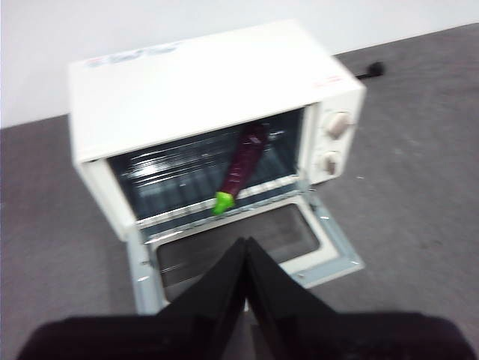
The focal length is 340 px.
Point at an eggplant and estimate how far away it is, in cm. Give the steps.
Location: (253, 138)
Endpoints: (229, 165), (251, 174)
Span in pixels = √((251 - 229)² + (174 - 165)²) = 24 px
Physical span ≈ 3.4 cm
Distance from the camera = focal length × physical span / span in pixels = 340 × 3.4 / 24 = 48.2 cm
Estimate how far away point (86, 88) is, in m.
0.448
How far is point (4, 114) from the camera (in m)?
0.704
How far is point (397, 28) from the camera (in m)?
0.882
